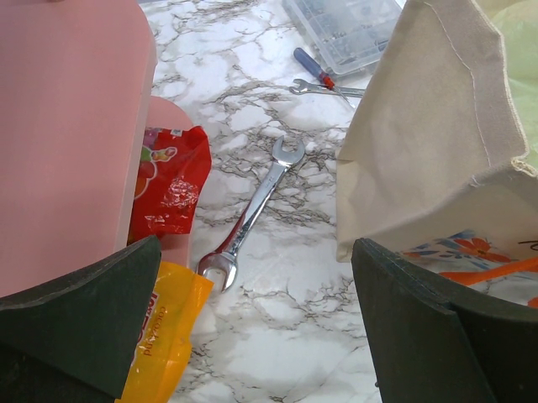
Operator: What side-to-side motion aligns the claw with the red snack packet at [174, 168]? Answer in a sentence.
Robot: With respect to the gripper tips, the lateral displacement of the red snack packet at [174, 168] is 0.094 m left.
Operator: What side-to-side motion aligns the claw with the tote? Answer in a sentence.
Robot: With respect to the gripper tips, the lateral displacement of the tote is 0.114 m right.
Operator: What side-to-side motion aligns the claw with the screwdriver? Answer in a sentence.
Robot: With respect to the gripper tips, the lateral displacement of the screwdriver is 0.055 m right.
Operator: What side-to-side motion aligns the claw with the silver wrench at [221, 260]? Answer in a sentence.
Robot: With respect to the gripper tips, the lateral displacement of the silver wrench at [221, 260] is 0.053 m left.
Operator: What side-to-side motion aligns the claw with the yellow packet at [180, 295]? Answer in a sentence.
Robot: With respect to the gripper tips, the lateral displacement of the yellow packet at [180, 295] is 0.081 m left.
